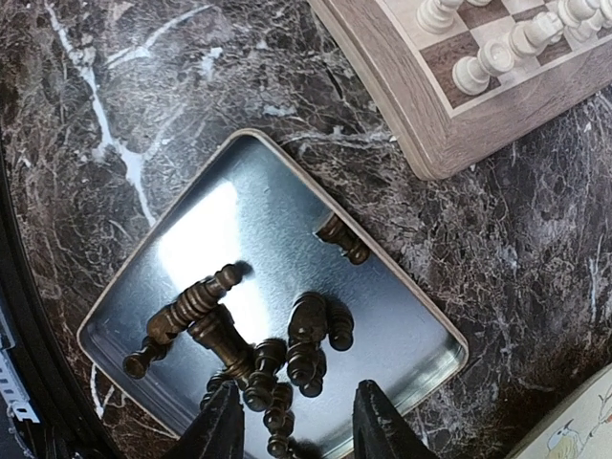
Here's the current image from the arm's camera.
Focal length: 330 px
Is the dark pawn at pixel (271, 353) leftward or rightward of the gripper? left
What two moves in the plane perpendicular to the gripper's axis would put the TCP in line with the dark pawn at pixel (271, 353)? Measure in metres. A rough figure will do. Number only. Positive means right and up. [-0.01, -0.04]
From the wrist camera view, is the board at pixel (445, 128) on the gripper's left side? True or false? false
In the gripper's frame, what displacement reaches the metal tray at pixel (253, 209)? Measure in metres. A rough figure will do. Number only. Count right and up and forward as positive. [-0.02, 0.03, 0.09]
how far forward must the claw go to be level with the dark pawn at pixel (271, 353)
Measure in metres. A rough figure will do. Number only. 0.05
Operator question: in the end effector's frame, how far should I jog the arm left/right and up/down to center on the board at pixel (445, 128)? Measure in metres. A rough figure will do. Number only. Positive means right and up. [0.06, 0.07]
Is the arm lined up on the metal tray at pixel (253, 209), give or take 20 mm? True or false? false
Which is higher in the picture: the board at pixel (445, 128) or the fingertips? the board at pixel (445, 128)
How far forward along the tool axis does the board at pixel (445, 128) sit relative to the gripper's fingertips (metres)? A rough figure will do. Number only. 0.07
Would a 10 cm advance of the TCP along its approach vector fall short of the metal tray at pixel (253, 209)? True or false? false
